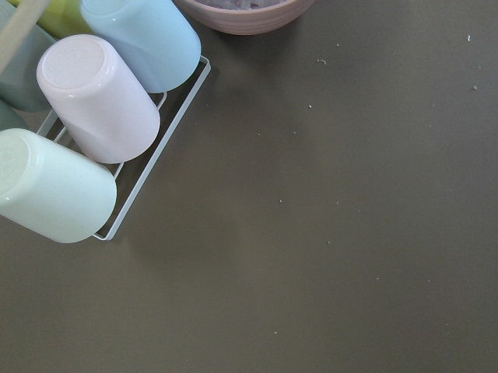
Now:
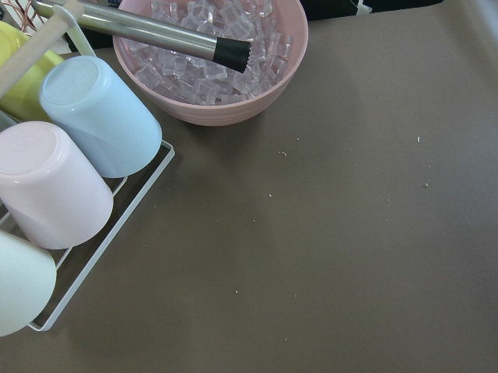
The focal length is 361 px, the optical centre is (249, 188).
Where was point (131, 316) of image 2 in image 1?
[184, 225]
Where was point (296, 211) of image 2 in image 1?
[337, 121]
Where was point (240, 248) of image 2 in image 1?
[281, 159]
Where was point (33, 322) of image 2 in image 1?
[97, 233]
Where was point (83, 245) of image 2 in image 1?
[134, 161]
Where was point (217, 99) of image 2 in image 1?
[252, 5]
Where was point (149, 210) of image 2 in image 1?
[190, 127]
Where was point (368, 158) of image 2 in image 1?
[413, 61]
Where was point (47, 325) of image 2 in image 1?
[110, 234]
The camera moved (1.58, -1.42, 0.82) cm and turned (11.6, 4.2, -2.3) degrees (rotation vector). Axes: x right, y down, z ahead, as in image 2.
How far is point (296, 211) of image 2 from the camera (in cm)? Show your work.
In image 1: (337, 121)
Lens distortion: small
Without the rotation = (337, 121) rotated by (-11.6, -4.2, 2.3) degrees = (309, 198)
Disparity in x = 309 - 296 = 13 px
Pixels from centre = 309 - 249 = 60 px
Depth = (focal length * move right - pixels from centre * move ahead) / disparity = (361 * 1.58 - 60 * 0.82) / 13 = (570.38 - 49.2) / 13 = 521.18 / 13 = 40.1 cm
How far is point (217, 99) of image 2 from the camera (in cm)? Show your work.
In image 1: (252, 5)
Lens distortion: small
Without the rotation = (252, 5) rotated by (-11.6, -4.2, 2.3) degrees = (232, 89)
Disparity in x = 232 - 217 = 15 px
Pixels from centre = 232 - 249 = -17 px
Depth = (focal length * move right - pixels from centre * move ahead) / disparity = (361 * 1.58 - (-17) * 0.82) / 15 = (570.38 - (-13.94)) / 15 = 584.32 / 15 = 39.0 cm
